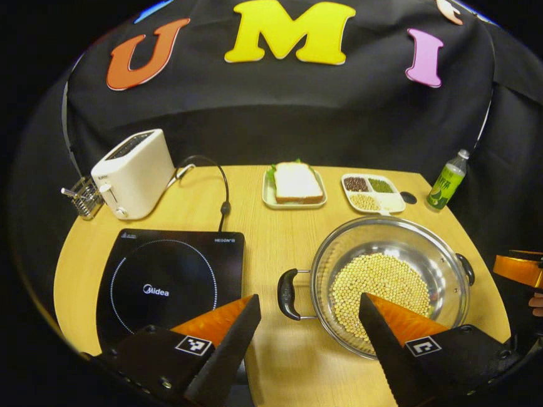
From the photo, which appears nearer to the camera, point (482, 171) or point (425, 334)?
point (425, 334)

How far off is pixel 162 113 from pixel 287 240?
59.3 centimetres

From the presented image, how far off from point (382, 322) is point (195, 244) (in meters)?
0.304

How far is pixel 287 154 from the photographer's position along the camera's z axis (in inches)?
25.87

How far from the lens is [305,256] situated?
350mm

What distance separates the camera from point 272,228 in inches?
15.99

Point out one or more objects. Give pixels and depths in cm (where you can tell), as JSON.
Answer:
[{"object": "pot", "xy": [389, 282], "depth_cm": 28.1}, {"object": "table", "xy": [286, 367]}, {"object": "induction cooktop", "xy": [167, 285], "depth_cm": 25.1}]

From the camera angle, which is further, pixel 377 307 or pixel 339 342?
pixel 339 342

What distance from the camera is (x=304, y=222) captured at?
417 mm

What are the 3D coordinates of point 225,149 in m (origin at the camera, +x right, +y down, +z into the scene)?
(-0.161, -0.200, 0.638)

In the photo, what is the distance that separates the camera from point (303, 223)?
0.416 meters

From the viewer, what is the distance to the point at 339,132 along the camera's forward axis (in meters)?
0.601

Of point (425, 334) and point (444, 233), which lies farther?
point (444, 233)

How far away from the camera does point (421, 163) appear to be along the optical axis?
674 mm

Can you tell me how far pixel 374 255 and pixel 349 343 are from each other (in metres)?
0.207

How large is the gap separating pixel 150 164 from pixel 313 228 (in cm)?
42.5

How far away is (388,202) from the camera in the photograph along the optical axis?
43.6 cm

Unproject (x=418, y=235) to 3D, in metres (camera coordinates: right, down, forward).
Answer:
(0.271, 0.068, 0.297)
